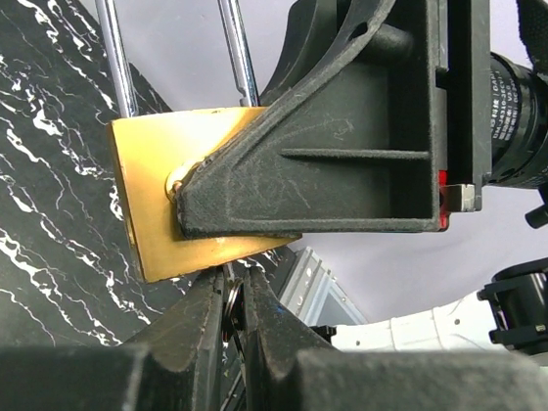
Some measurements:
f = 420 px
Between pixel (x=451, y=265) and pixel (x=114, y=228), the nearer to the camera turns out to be pixel (x=114, y=228).
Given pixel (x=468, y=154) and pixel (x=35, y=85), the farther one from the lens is pixel (x=35, y=85).
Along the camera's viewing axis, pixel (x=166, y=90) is 29.9 inches out.
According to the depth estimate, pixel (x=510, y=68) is 7.1 inches from the camera.
